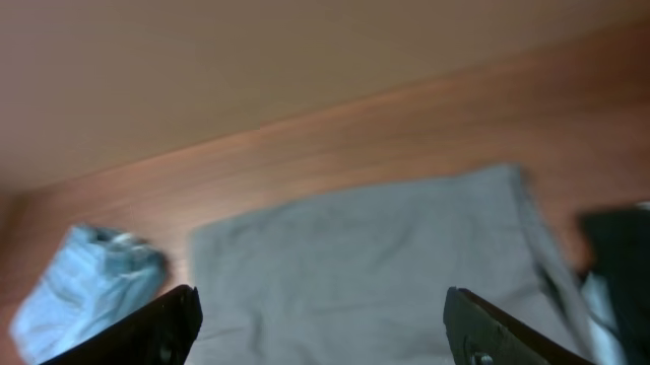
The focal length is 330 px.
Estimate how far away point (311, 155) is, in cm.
56.3
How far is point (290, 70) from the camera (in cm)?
49.7
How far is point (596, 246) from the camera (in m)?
0.368
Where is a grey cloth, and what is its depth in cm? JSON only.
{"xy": [367, 265], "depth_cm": 45.4}
